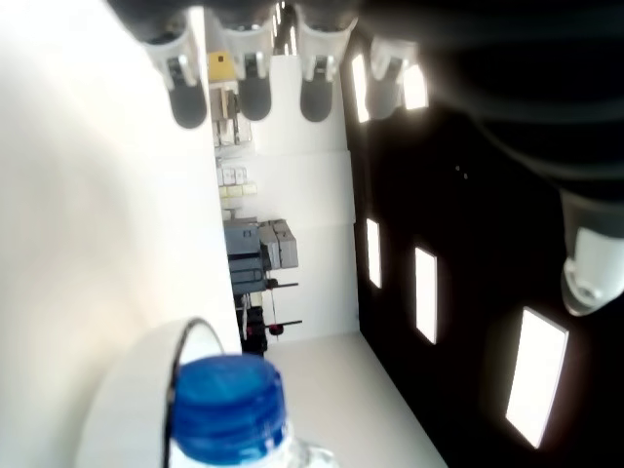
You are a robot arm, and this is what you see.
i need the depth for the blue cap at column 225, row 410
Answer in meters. 0.077 m
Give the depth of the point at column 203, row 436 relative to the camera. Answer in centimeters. 7.5 cm
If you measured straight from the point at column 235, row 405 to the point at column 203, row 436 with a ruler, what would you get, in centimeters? 1.0 cm
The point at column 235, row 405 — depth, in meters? 0.078 m
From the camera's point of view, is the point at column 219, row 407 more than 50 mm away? Yes
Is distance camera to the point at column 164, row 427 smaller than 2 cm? No
